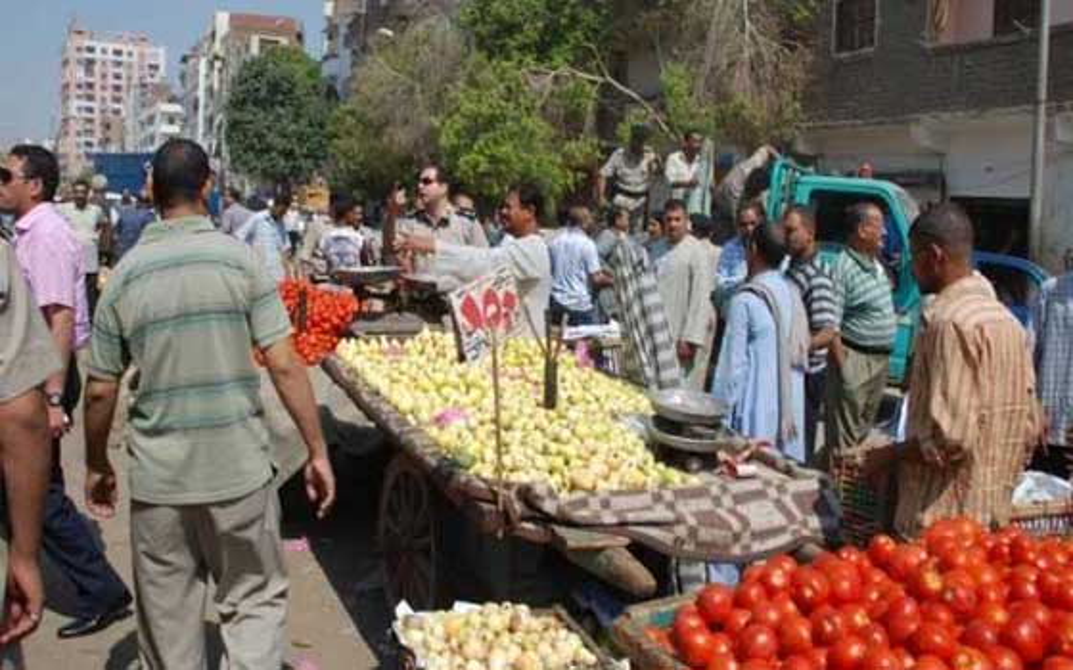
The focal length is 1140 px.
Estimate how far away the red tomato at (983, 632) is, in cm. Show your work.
Endpoints: (962, 634), (1000, 634)
Real span ≈ 10.0 cm
Span in the image = 1000 - 962 = 38 px
Distance = focal length × real span / span in the image = 1140 × 10.0 / 38 = 300.0 cm
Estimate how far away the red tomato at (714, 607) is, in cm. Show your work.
Endpoints: (714, 584), (714, 625)
Real span ≈ 12.0 cm
Span in the image = 625 - 584 = 41 px
Distance = focal length × real span / span in the image = 1140 × 12.0 / 41 = 333.7 cm
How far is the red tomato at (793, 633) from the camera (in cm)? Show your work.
Endpoints: (795, 616), (795, 654)
Real span ≈ 10.5 cm
Span in the image = 654 - 616 = 38 px
Distance = focal length × real span / span in the image = 1140 × 10.5 / 38 = 315.0 cm
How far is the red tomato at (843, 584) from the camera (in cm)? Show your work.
Endpoints: (845, 564), (845, 603)
Real span ≈ 11.4 cm
Span in the image = 603 - 564 = 39 px
Distance = focal length × real span / span in the image = 1140 × 11.4 / 39 = 333.2 cm
